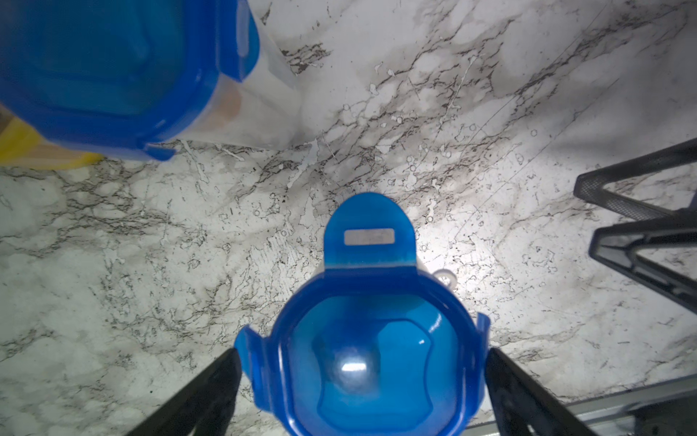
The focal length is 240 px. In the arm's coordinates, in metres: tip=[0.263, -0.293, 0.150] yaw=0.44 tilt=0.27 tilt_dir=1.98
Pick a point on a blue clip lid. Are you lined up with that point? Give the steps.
Blue clip lid: at (369, 360)
Where the gripper would land: (356, 359)
Error right in the image ≈ 0.004 m
Error up in the image ≈ 0.006 m
Image right, in the arm's axes = (cos(yaw), sin(yaw)) = (cos(0.44), sin(0.44)) = (0.905, 0.426)
Image up, in the arm's axes = (-sin(yaw), cos(yaw)) = (-0.426, 0.905)
Move = error right × image right + error up × image up = 0.004 × (0.905, 0.426) + 0.006 × (-0.426, 0.905) = (0.001, 0.007) m
New position = tip + move = (0.263, -0.293) + (0.001, 0.007) = (0.264, -0.286) m
Distance to move = √(0.001² + 0.007²) = 0.007 m
Lined up (within 0.02 m)? 0.007 < 0.02, so yes
